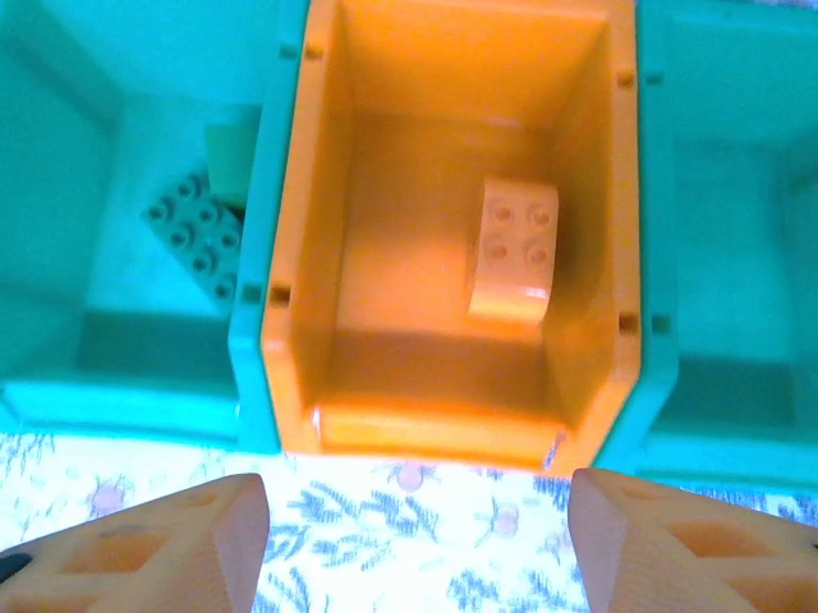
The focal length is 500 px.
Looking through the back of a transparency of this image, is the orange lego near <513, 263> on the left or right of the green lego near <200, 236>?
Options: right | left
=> left
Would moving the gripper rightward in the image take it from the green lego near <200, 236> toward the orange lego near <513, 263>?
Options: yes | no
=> yes
